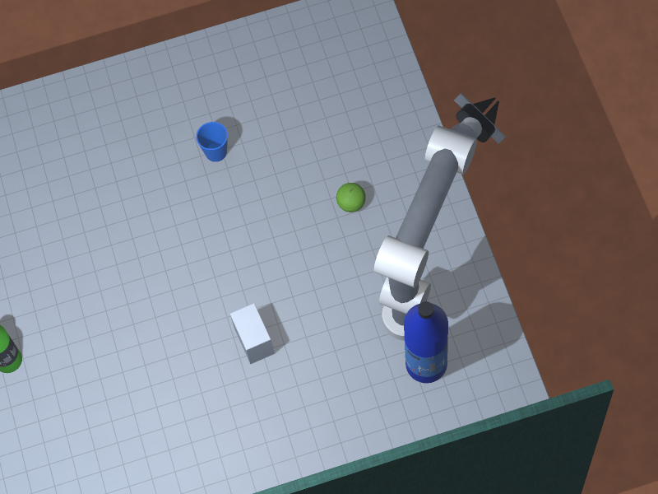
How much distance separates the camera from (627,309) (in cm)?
420.0

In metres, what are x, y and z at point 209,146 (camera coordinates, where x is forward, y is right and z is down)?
(3.636, -0.270, -0.225)

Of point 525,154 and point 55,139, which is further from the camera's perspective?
point 525,154

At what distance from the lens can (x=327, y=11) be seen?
376.8 centimetres

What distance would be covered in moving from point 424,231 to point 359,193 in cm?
38.3

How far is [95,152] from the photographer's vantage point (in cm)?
365.2

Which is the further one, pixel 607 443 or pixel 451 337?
pixel 607 443

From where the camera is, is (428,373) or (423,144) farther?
(423,144)

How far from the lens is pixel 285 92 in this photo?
145.13 inches

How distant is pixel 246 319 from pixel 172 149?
1.621ft

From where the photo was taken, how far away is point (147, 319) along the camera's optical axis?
3479mm

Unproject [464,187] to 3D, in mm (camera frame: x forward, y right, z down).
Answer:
(3563, 299, -132)

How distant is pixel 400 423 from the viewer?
10.993 feet

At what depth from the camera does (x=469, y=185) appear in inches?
172.13

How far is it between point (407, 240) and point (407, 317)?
0.523 ft

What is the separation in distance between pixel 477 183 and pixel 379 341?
1.059 metres

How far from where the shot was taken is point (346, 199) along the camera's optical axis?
3506 millimetres
